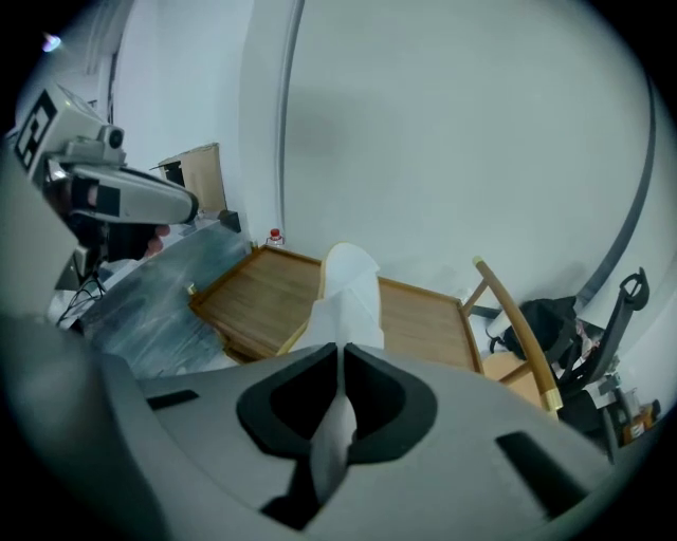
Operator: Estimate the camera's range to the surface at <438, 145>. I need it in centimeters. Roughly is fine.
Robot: That's 36 centimeters.
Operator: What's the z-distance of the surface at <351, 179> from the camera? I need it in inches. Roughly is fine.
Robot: Looks like 19 inches.
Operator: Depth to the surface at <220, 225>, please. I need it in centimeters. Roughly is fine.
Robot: It's 37 centimeters away.
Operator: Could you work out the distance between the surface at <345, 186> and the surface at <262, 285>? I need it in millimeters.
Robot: They're about 406 millimeters apart.
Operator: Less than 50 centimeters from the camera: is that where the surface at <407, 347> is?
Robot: Yes
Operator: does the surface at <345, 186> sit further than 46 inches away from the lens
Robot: No
